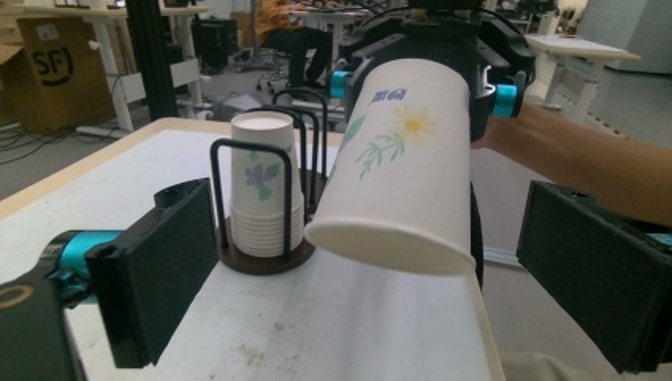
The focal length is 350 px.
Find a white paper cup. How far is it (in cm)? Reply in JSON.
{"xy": [390, 221], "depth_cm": 10.7}
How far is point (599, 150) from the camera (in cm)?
31.6
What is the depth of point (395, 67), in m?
0.153
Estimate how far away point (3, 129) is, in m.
2.188
